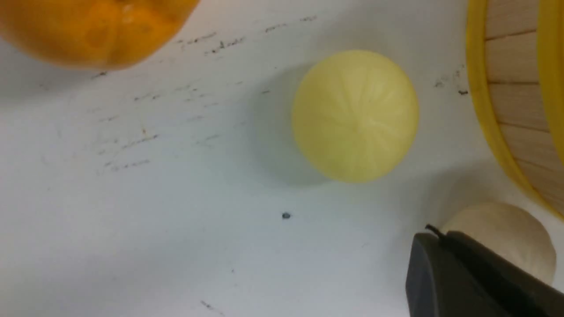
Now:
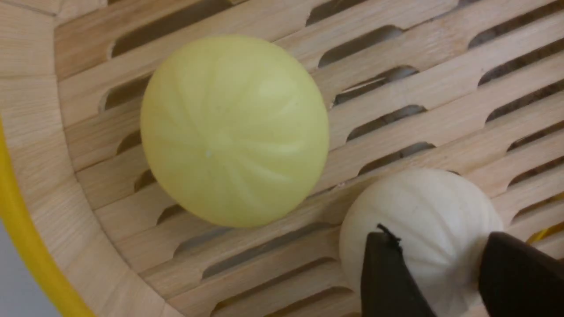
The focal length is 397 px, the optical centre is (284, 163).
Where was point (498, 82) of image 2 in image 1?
out of view
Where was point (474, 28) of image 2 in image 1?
out of view
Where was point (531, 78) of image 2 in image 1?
out of view
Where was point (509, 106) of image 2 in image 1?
out of view
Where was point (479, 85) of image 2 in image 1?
out of view
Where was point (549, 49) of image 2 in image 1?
out of view
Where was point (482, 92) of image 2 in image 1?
out of view
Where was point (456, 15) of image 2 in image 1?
out of view
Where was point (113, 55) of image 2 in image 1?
out of view
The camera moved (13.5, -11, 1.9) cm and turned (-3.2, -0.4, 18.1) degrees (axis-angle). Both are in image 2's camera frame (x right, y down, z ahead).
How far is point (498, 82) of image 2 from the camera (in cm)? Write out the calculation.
In image 1: out of view, so can't triangulate
Depth ≈ 13.8 cm
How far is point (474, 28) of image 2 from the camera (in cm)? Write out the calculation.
In image 1: out of view, so can't triangulate
Depth ≈ 13.3 cm
